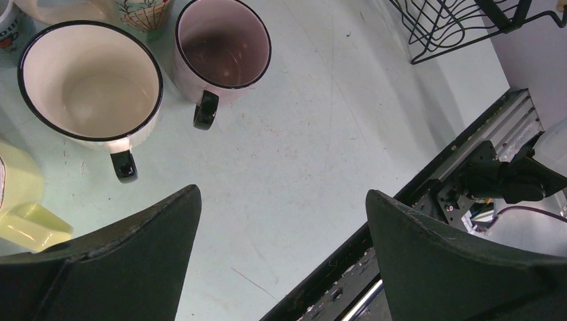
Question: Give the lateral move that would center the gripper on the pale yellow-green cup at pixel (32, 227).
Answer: 15.9 centimetres left

